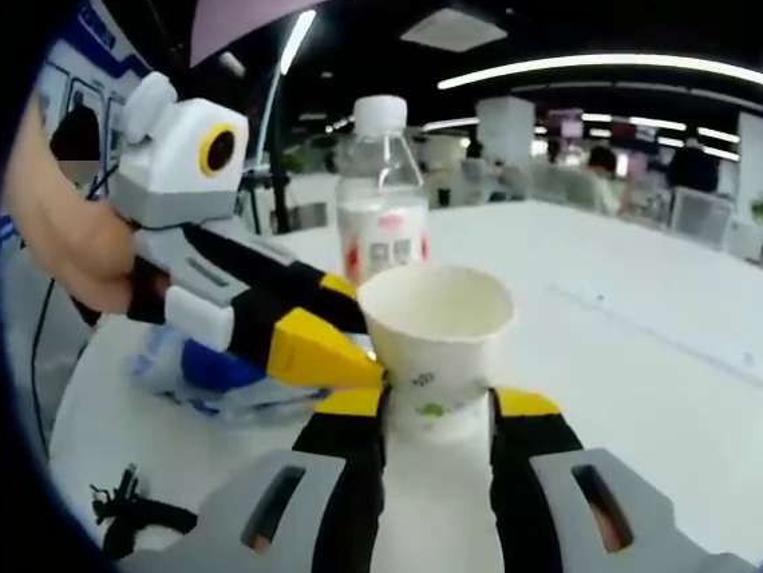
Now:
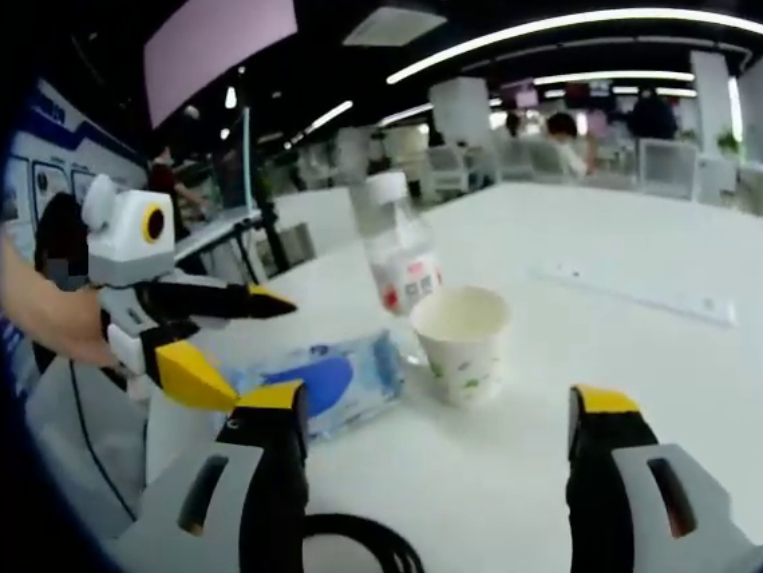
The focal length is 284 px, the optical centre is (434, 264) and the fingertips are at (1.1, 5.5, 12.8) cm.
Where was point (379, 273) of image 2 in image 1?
[343, 220]
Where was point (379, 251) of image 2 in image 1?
[350, 193]
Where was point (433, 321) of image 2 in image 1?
[396, 304]
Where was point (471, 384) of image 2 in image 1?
[433, 411]
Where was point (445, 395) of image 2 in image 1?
[395, 416]
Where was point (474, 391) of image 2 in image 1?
[437, 422]
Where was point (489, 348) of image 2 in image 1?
[468, 359]
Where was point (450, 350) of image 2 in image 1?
[406, 348]
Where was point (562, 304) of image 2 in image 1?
[580, 329]
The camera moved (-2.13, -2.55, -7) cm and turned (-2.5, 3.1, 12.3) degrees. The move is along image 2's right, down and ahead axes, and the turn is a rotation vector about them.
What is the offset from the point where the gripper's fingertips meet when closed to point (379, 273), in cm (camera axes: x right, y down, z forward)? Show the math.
Same point in image 1: (343, 220)
Lens distortion: small
With the camera's turn undone = (343, 220) rotated by (2.5, -3.1, -12.3) degrees = (316, 229)
Parallax in x = 316 - 379 = -63 px
Pixels from centre = 316 - 434 = -118 px
Depth = (focal length · move right - pixels from centre · move ahead) / parallax = (284 · (-2.13) - (-118) · (-7)) / (-63) = (-604.92 - 826) / (-63) = -1430.92 / (-63) = 22.7 cm
Right of the camera = (x - centre x) · depth / focal length = (379 - 434) · 22.7 / 284 = -4.4 cm
Down from the camera = (y - centre y) · depth / focal length = (273 - 264) · 22.7 / 284 = 0.7 cm
Offset = (right, down, depth) - fingertips = (-4.4, 0.7, 22.7) - (1.1, 5.5, 12.8) = (-5.5, -4.8, 9.9) cm
Between the fingers? no
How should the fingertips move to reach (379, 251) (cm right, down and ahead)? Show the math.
Same point in image 1: (350, 193)
Lens distortion: small
With the camera's turn undone = (350, 193) rotated by (2.5, -3.1, -12.3) degrees = (317, 200)
Parallax in x = 317 - 379 = -62 px
Pixels from centre = 317 - 434 = -117 px
Depth = (focal length · move right - pixels from centre · move ahead) / parallax = (284 · (-2.13) - (-117) · (-7)) / (-62) = (-604.92 - 819) / (-62) = -1423.92 / (-62) = 23.0 cm
Right of the camera = (x - centre x) · depth / focal length = (379 - 434) · 23.0 / 284 = -4.5 cm
Down from the camera = (y - centre y) · depth / focal length = (251 - 264) · 23.0 / 284 = -1.1 cm
Offset = (right, down, depth) - fingertips = (-4.5, -1.1, 23.0) - (1.1, 5.5, 12.8) = (-5.6, -6.6, 10.2) cm
Between the fingers? no
